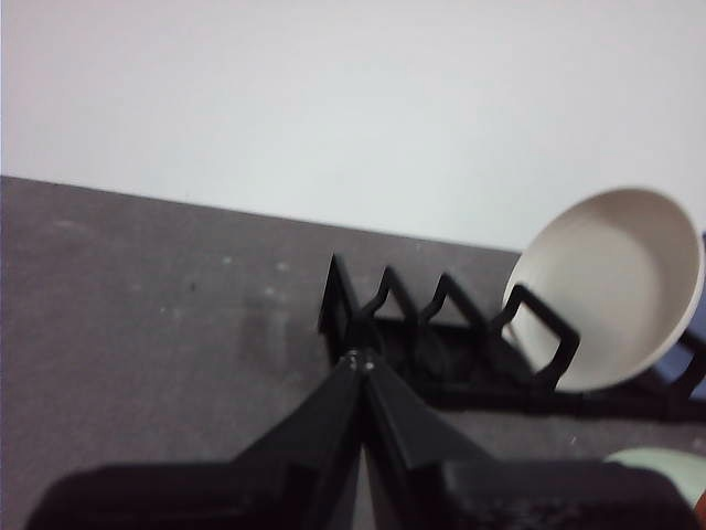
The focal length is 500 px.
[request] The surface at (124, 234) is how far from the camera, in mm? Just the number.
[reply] 605
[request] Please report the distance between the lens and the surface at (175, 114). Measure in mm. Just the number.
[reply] 703
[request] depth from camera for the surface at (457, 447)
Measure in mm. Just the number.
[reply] 82
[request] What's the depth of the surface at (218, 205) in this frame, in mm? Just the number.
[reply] 772
